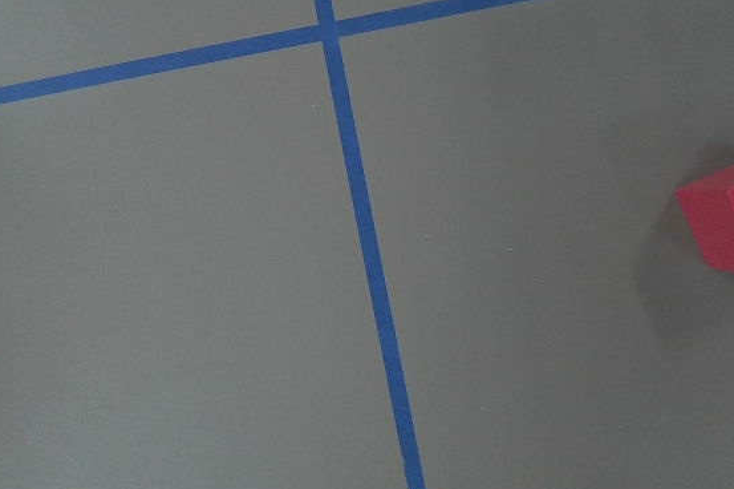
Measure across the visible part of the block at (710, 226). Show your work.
Actual size ≈ 5.2 cm
Edge pixels: (710, 174), (710, 266)
Apparent size = 266 - 174 = 92 px
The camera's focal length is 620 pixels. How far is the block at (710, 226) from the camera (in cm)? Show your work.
Distance = focal length · actual size / apparent size = 620 · 5.2 / 92 = 35.0 cm
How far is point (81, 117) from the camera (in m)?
0.37
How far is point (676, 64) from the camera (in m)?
0.36
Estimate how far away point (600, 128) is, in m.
0.36
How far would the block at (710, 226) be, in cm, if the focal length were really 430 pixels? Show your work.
Distance = focal length · actual size / apparent size = 430 · 5.2 / 92 = 24.3 cm
